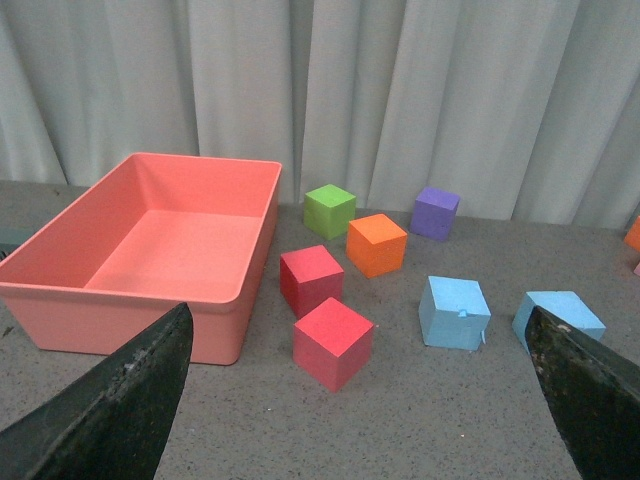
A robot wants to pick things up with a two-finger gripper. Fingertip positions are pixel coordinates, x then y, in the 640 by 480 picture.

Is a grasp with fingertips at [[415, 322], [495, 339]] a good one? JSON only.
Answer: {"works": true}

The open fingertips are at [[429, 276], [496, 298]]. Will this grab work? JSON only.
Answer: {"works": false, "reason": "misses"}

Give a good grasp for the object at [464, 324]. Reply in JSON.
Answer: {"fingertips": [[416, 306], [490, 332]]}

